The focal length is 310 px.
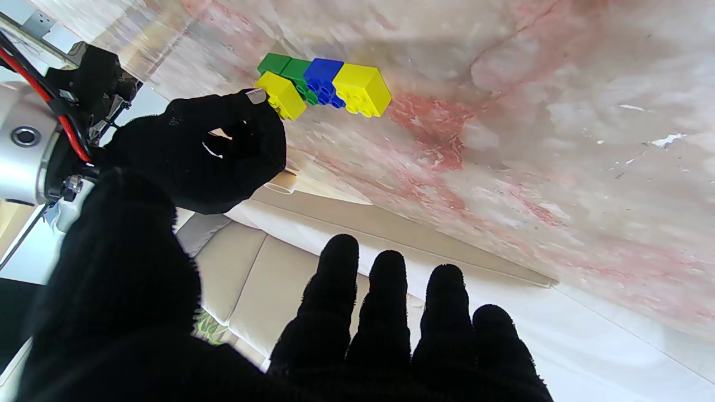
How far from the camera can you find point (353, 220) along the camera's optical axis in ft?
2.16

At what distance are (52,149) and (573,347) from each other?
60.8 centimetres

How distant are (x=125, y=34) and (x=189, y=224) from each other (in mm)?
574

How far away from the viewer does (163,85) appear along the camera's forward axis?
589mm

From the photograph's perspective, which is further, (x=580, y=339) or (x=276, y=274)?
(x=276, y=274)

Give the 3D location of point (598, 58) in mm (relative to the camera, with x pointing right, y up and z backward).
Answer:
(103, 64, -132)

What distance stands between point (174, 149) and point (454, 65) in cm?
19.9

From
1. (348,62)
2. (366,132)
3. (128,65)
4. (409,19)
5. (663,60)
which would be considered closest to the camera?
(663,60)

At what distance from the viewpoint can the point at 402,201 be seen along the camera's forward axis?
0.49 meters

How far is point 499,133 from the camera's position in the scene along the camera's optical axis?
214 mm

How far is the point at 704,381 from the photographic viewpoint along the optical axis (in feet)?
1.20

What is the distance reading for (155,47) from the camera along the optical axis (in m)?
0.41

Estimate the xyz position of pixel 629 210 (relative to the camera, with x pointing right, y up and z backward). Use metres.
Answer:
(0.192, -0.003, -0.217)

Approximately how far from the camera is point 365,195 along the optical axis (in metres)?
0.58

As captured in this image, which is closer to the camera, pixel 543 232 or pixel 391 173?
pixel 543 232

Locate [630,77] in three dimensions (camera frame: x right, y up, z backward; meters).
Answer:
(0.118, 0.056, -0.132)

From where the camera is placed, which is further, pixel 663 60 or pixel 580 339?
pixel 580 339

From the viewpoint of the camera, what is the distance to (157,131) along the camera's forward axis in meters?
0.22

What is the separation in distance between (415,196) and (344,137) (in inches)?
5.62

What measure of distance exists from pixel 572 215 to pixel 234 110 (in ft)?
0.96

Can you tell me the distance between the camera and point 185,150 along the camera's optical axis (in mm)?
223

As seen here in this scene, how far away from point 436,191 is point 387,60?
20.4cm

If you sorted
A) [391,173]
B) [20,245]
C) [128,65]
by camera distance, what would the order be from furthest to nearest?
[20,245] → [128,65] → [391,173]
